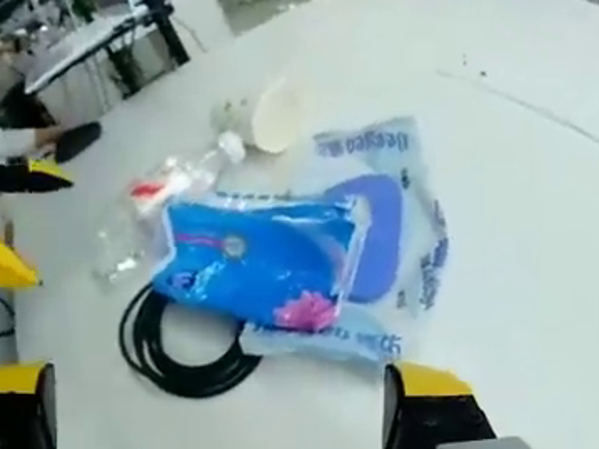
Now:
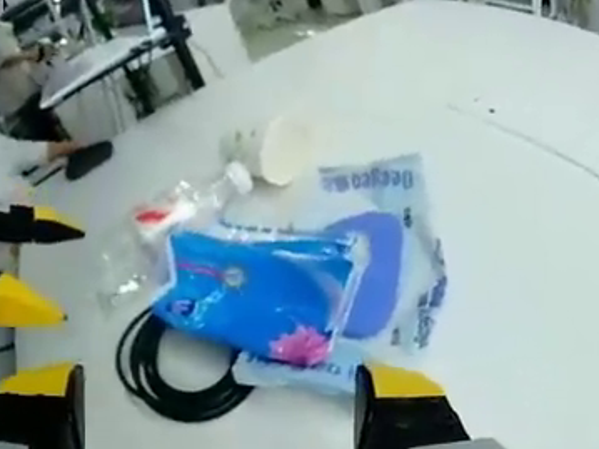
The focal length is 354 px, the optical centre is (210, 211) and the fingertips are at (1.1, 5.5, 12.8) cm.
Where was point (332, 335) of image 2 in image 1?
[338, 299]
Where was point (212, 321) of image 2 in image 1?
[215, 292]
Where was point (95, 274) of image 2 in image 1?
[93, 253]
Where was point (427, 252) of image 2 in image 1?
[427, 214]
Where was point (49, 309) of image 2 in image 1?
[25, 276]
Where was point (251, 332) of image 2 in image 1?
[255, 302]
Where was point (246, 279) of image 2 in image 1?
[246, 247]
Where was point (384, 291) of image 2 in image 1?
[387, 254]
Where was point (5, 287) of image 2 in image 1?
out of view
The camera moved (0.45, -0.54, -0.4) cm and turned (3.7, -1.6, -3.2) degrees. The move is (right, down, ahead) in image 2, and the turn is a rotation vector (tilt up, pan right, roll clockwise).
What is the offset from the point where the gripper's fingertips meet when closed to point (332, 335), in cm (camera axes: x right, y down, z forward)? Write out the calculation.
Match in image 1: (338, 299)
Lens distortion: too large to triangulate
Depth ~ 18.3 cm
Right of the camera ~ 6.9 cm
Down from the camera ~ 7.0 cm
Offset = (right, down, depth) - fingertips = (6.9, 7.0, 18.3) - (1.1, 5.5, 12.8) = (5.8, 1.5, 5.5) cm
Between the fingers? no
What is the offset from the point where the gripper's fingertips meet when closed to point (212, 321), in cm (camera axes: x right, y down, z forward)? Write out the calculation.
Match in image 1: (215, 292)
Lens distortion: small
Corrected for the turn = (215, 292) rotated by (-3.7, 1.6, 3.2) degrees = (220, 317)
Parallax in x = 220 - 212 = 8 px, too small to triangulate
Depth ~ 22.7 cm
Right of the camera ~ 0.1 cm
Down from the camera ~ 7.3 cm
Offset = (right, down, depth) - fingertips = (0.1, 7.3, 22.7) - (1.1, 5.5, 12.8) = (-1.0, 1.8, 9.9) cm
Between the fingers? no
